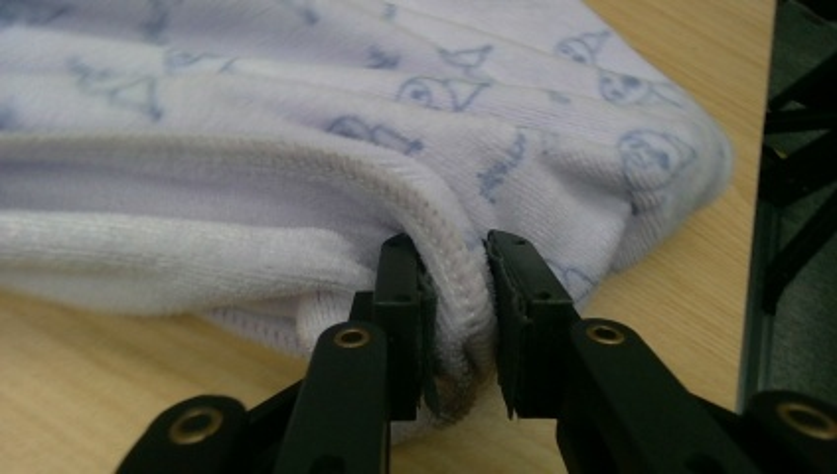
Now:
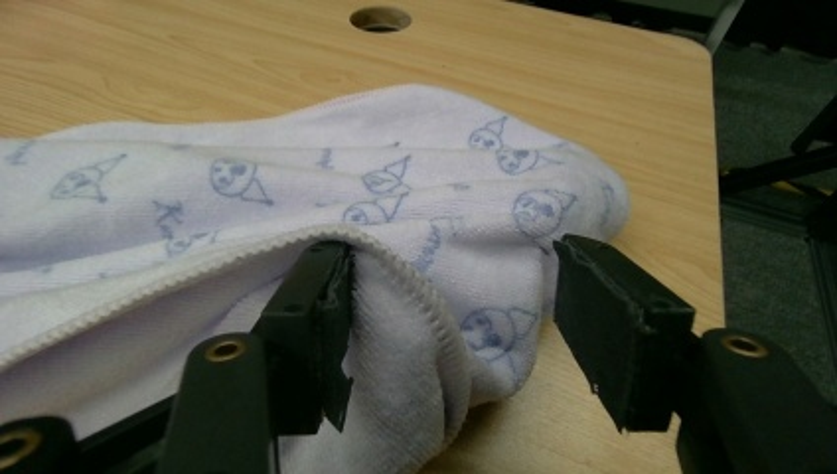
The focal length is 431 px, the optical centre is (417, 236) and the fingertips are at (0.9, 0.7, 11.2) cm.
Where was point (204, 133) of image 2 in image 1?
out of view
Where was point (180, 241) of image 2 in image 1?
[184, 54]
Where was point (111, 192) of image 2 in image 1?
out of view
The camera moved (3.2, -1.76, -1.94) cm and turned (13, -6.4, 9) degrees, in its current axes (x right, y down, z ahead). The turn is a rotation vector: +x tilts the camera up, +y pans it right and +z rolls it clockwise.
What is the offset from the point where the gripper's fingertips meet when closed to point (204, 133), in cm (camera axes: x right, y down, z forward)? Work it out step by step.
Same point in image 1: out of view, so can't triangulate
Depth by eye: about 22.2 cm
Right of the camera: about -11.1 cm
Down from the camera: about -5.4 cm
From the fingertips = (right, down, depth) - fingertips = (-11.1, -5.4, 22.2) - (0.9, 0.7, 11.2) = (-12.0, -6.1, 11.0) cm
If I closed now, would that point be between the fingertips? no
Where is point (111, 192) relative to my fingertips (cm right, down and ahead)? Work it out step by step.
Same point in image 1: out of view, so can't triangulate
Depth by eye: about 16.6 cm
Right of the camera = (x - centre x) * depth / focal length = (111 - 417) * 16.6 / 431 = -11.8 cm
Down from the camera = (y - centre y) * depth / focal length = (192 - 236) * 16.6 / 431 = -1.7 cm
From the fingertips = (right, down, depth) - fingertips = (-11.8, -1.7, 16.6) - (0.9, 0.7, 11.2) = (-12.7, -2.4, 5.4) cm
If I closed now, would that point be between the fingertips? no
